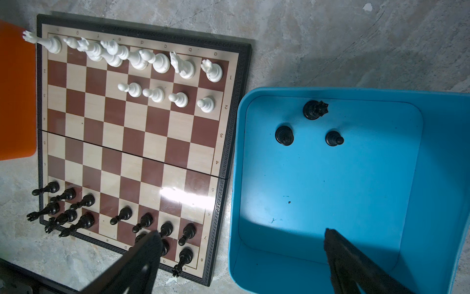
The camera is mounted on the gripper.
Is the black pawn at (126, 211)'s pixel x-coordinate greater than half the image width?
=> No
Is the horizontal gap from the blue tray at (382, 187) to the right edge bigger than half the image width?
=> No
